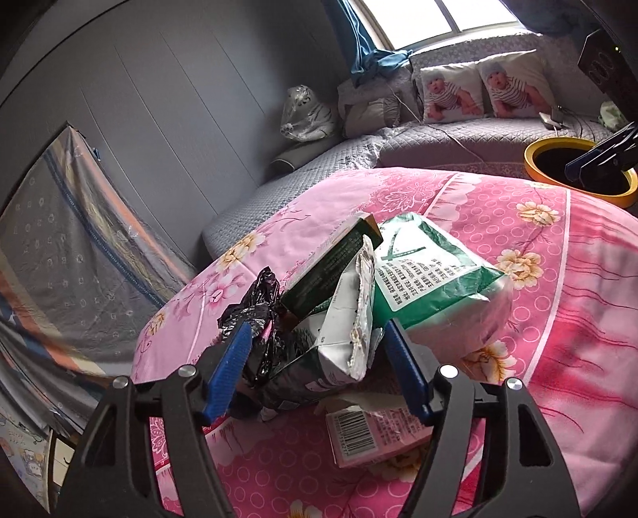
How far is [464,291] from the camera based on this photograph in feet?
0.373

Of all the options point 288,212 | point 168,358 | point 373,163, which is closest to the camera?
point 168,358

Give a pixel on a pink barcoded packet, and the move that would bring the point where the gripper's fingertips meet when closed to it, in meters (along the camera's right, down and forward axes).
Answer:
(370, 434), offset (0.029, 0.062, -0.023)

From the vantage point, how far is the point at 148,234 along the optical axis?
45.00 inches

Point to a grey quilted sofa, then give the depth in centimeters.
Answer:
[458,136], 79.5 centimeters

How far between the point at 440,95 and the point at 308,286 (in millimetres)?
1416

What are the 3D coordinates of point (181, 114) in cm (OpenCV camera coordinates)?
(-104.3, -109.6, 141.0)

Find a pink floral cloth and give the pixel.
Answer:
(538, 318)

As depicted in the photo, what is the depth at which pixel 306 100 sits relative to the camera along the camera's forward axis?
1626 millimetres

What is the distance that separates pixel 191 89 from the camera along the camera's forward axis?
138.3 cm

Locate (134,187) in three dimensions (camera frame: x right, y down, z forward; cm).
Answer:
(-133.4, -52.1, 134.5)

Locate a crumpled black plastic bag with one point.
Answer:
(259,303)

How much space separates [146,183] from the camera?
1.400 meters

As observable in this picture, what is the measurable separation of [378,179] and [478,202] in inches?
8.83

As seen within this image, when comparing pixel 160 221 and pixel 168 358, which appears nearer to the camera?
pixel 168 358

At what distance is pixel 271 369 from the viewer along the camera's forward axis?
0.149m

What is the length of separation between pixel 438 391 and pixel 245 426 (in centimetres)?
19.3

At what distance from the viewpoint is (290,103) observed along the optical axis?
158.4 centimetres

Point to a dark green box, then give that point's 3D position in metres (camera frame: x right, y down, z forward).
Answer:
(335, 263), at (0.011, 0.003, 0.169)

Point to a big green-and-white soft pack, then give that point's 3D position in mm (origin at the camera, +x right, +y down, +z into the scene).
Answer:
(434, 279), at (66, 12, 128)

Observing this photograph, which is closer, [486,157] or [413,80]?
[486,157]

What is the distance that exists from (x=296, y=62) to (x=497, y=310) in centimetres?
254.4

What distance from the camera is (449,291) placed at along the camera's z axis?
11.7cm
